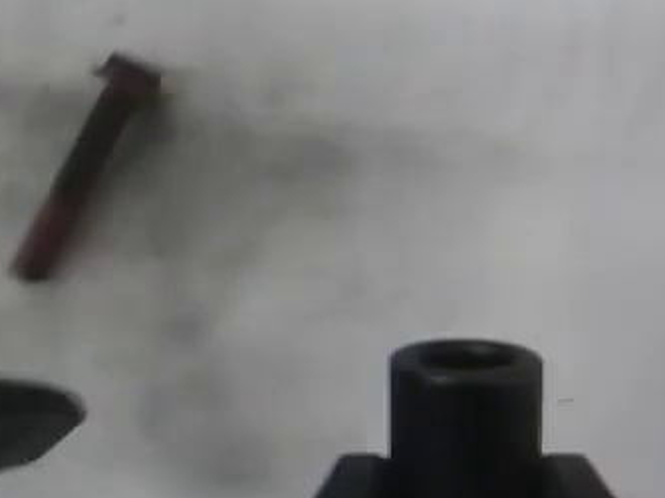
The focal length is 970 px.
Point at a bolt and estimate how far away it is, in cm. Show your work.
Position in the image: (133, 86)
Edges: (14, 275), (140, 63)
Apparent size = sqrt((140 - 14)**2 + (275 - 63)**2) = 247 px
Physical size ~ 7.3 cm
Distance from the camera = focal length * physical size / apparent size = 970 * 7.3 / 247 = 28.7 cm
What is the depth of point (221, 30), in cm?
30.1
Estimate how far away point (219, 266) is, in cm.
29.0
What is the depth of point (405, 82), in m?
0.30
